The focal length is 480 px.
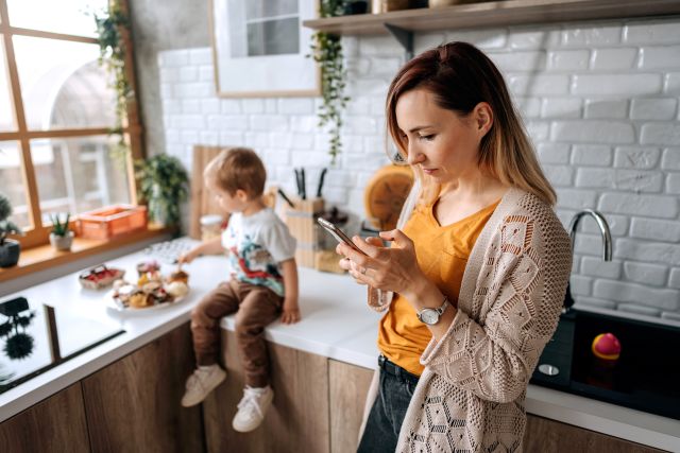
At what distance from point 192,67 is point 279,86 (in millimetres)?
500

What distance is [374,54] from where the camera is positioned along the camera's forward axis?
182 cm

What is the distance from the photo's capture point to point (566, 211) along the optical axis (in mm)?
1621

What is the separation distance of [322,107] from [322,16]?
0.33 m

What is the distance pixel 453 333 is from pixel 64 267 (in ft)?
5.67

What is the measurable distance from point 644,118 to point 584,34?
1.02ft

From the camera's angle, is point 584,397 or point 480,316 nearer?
point 480,316

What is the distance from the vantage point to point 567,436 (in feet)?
3.60

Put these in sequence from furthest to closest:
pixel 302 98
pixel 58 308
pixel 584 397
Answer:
pixel 302 98, pixel 58 308, pixel 584 397

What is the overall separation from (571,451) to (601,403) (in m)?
0.13

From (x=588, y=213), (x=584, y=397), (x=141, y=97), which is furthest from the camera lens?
(x=141, y=97)

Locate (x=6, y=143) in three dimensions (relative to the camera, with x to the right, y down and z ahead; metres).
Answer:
(-1.31, -0.33, 1.90)

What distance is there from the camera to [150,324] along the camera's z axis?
1496mm

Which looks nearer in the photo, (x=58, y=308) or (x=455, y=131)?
(x=455, y=131)

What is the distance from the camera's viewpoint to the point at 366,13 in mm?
1665

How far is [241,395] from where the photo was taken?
5.23 feet

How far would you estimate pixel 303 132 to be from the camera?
6.69 feet

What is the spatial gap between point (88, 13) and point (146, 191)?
0.83 meters

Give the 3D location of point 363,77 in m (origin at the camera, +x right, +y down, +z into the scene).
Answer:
(0.09, -0.57, 1.86)

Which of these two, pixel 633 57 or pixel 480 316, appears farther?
pixel 633 57

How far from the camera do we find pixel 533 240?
820 mm

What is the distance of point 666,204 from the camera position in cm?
147

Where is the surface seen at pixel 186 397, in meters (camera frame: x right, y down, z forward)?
(-0.49, 0.54, 1.54)
